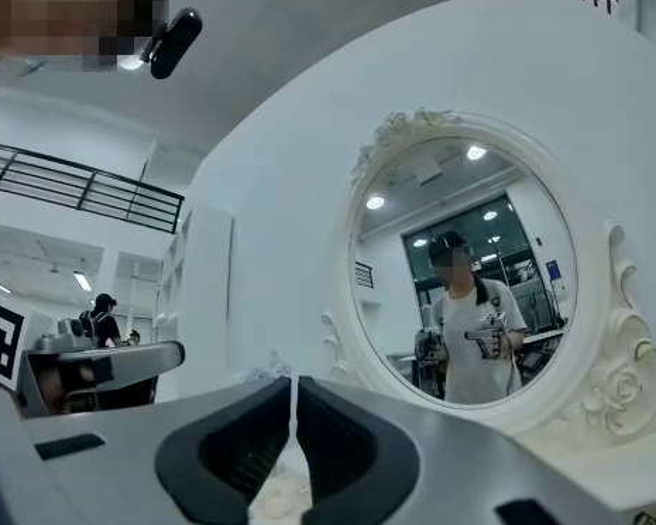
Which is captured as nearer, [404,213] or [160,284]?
[404,213]

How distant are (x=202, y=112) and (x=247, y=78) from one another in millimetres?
981

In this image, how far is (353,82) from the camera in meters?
0.71

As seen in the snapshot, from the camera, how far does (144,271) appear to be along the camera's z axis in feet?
8.32

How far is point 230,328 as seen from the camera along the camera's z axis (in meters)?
0.91

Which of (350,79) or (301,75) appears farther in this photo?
(301,75)

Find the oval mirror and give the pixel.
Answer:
[467,277]

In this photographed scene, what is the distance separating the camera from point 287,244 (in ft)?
2.44

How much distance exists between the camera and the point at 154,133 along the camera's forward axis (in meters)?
2.74

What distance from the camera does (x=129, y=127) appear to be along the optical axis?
242.3 centimetres

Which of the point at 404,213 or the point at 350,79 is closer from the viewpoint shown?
the point at 404,213

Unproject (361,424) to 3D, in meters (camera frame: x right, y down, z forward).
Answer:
(0.013, 0.053, 0.060)

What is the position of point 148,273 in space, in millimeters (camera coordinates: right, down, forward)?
(-2724, 142, 2596)

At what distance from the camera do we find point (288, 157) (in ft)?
2.91

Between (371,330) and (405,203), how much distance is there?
31.4 centimetres

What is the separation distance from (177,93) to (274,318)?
4180mm

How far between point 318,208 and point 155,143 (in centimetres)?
430.0

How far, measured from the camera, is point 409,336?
437 mm
